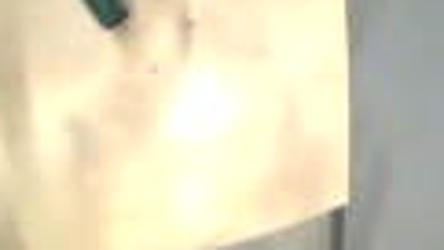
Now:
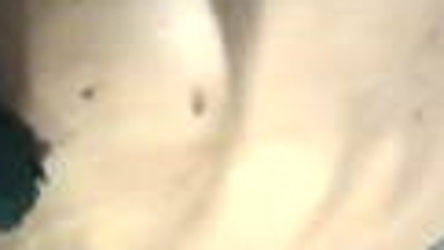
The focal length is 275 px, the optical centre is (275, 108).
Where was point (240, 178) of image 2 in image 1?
[166, 101]
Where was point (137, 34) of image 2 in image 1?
[139, 47]
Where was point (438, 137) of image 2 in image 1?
[272, 107]
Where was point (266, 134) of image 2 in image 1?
[175, 84]
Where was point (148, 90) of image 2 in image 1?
[140, 63]
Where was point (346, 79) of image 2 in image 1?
[206, 68]
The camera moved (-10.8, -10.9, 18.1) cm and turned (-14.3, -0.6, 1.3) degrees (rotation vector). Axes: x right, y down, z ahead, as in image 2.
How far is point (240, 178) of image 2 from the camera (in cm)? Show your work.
In image 1: (166, 101)
Lens distortion: too large to triangulate
Estimated depth ≈ 11.0 cm
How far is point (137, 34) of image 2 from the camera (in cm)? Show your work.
In image 1: (139, 47)
Lens distortion: too large to triangulate
Estimated depth ≈ 7.2 cm
